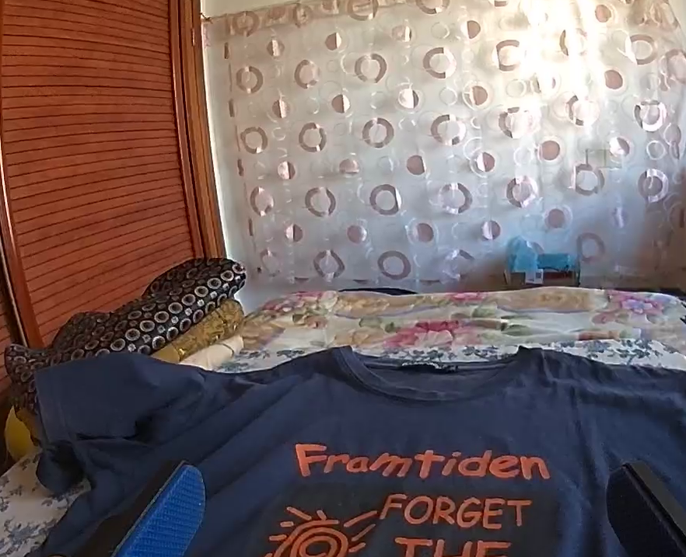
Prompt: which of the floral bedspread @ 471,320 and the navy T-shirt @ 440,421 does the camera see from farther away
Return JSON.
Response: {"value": "floral bedspread"}

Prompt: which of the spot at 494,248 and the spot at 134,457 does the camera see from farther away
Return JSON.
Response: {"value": "spot at 494,248"}

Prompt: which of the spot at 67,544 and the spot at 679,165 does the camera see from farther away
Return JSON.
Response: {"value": "spot at 679,165"}

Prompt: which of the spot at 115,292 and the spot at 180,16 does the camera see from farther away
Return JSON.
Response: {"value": "spot at 180,16"}

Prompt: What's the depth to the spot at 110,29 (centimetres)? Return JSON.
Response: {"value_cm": 104.7}

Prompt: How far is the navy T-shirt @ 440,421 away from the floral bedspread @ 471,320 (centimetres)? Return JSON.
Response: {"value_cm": 97.3}

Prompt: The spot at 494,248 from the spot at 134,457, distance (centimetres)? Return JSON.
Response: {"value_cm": 193.7}

